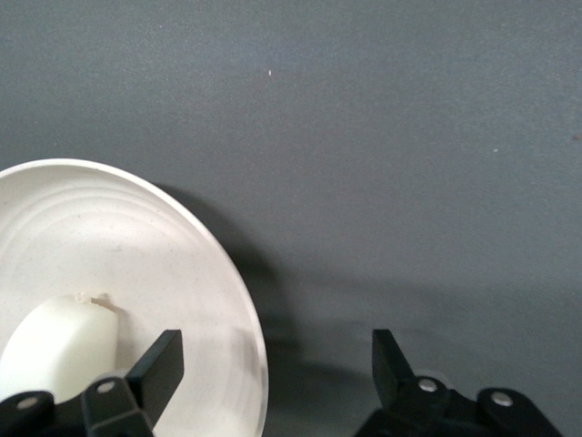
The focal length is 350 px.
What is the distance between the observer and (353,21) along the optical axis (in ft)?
0.533

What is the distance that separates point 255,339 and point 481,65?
0.164m

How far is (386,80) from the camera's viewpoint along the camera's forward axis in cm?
16.3

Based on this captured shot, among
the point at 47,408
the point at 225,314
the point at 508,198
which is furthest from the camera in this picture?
the point at 225,314

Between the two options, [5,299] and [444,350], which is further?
[5,299]

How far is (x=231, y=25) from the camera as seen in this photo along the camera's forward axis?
0.173m

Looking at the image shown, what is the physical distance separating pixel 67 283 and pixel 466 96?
0.754 feet

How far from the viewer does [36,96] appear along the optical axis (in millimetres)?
196

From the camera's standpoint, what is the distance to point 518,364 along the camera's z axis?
0.545ft

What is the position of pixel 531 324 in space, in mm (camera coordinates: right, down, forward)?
(112, 49, 163)

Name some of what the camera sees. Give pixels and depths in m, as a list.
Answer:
- bun [60, 350]: 0.166 m

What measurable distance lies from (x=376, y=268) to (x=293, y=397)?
0.084 metres

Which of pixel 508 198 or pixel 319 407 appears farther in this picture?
pixel 319 407

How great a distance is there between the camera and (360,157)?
0.554ft

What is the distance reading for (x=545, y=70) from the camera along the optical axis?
15.1cm

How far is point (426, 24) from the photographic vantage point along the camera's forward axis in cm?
15.7

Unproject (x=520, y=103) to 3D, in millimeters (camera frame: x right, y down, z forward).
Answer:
(100, -51, 154)
